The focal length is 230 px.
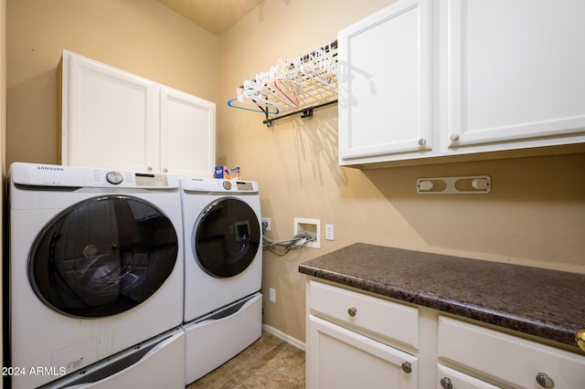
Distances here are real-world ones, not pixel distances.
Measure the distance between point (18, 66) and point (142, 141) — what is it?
84cm

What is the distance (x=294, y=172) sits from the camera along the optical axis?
1.94 meters

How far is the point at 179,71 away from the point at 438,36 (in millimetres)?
2226

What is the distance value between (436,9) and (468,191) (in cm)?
86

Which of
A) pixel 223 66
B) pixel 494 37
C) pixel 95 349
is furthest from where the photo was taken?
pixel 223 66

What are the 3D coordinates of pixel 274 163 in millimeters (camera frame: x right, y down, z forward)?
(-159, -273, 2078)

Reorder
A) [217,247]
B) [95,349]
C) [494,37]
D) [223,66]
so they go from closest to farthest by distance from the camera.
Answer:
[494,37], [95,349], [217,247], [223,66]

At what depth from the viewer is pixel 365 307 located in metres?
0.91

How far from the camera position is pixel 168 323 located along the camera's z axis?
4.53 ft

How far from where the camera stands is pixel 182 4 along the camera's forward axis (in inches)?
84.4

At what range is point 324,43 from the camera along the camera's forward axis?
173 centimetres

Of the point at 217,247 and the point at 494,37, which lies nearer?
the point at 494,37

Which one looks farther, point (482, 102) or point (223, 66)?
point (223, 66)

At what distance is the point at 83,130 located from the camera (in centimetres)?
137

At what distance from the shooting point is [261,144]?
7.11ft

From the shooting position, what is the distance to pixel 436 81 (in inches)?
39.9

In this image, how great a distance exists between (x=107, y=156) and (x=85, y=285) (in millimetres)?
786

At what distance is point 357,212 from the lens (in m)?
1.59

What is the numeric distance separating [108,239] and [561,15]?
203 cm

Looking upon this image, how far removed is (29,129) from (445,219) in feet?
8.60

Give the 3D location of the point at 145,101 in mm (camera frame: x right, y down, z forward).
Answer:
(-1032, -653, 1643)

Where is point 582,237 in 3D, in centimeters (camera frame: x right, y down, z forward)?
(122, 18, 98)
